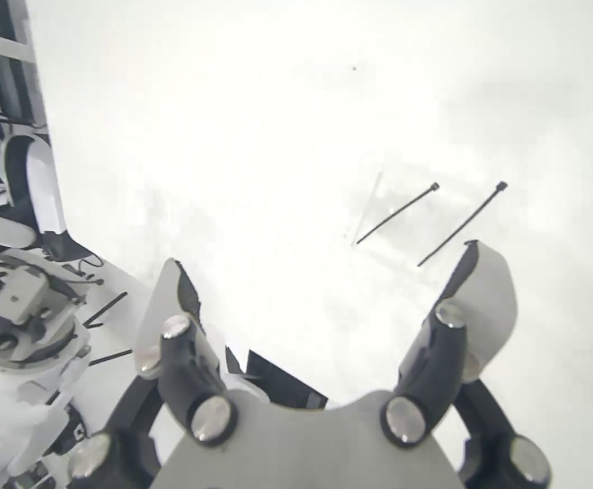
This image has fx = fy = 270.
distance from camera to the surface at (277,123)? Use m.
0.255 m.
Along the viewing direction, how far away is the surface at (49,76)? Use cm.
44.4 cm.
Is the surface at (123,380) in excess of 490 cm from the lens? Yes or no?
No.
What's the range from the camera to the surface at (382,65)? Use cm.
19.4 cm.
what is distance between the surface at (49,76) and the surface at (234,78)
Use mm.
394 mm.
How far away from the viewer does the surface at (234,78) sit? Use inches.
10.5 in.
